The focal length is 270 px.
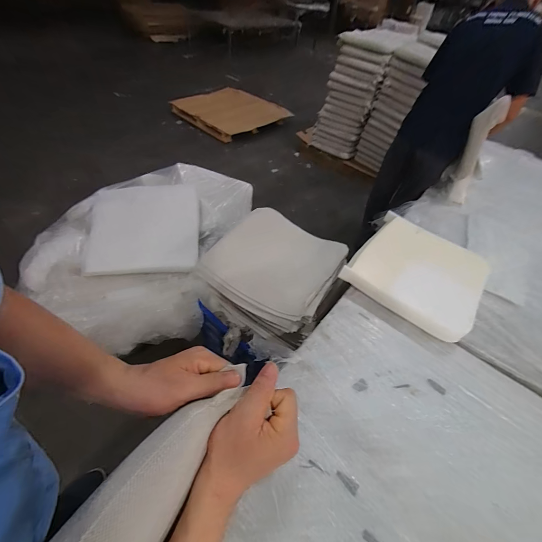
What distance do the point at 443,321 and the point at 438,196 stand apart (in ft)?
3.06

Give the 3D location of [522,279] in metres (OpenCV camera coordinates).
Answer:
(0.996, 0.035, 1.058)

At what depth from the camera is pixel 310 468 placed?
1.962 ft

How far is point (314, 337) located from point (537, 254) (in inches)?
45.53

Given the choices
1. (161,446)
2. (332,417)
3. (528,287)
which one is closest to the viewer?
(161,446)

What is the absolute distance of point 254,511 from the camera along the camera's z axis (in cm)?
54.6

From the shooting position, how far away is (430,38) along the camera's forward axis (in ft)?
6.62

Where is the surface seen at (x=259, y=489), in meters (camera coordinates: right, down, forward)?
(-0.025, 0.467, 0.572)

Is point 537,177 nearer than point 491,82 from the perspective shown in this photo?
No

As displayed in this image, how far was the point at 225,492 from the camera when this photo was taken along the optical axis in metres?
0.26

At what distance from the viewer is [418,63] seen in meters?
1.98

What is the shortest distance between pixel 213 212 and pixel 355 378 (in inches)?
47.41

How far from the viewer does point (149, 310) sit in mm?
1132

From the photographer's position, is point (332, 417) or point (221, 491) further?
point (332, 417)

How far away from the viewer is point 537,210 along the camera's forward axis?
4.730 ft

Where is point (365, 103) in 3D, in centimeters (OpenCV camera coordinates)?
(81.8, -144.9, 230.5)

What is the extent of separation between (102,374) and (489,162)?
2.32m

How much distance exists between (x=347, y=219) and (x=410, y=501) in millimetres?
1882

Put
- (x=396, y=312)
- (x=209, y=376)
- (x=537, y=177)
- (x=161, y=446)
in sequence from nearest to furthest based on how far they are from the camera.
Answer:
(x=161, y=446) → (x=209, y=376) → (x=396, y=312) → (x=537, y=177)

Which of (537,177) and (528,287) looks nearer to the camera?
(528,287)

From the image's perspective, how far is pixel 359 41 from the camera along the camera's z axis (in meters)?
2.10

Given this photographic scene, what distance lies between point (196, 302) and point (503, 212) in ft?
5.28

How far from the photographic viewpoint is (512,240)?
1244 millimetres
